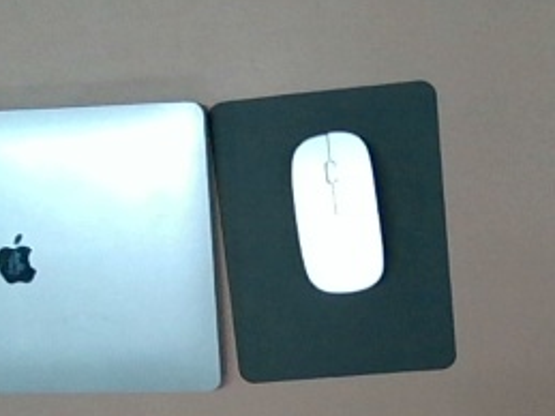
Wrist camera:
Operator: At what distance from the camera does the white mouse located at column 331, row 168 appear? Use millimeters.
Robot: about 584 mm
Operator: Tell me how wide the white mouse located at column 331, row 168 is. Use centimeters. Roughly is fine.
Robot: about 6 cm
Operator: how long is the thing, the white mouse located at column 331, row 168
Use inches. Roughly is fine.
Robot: about 4 in
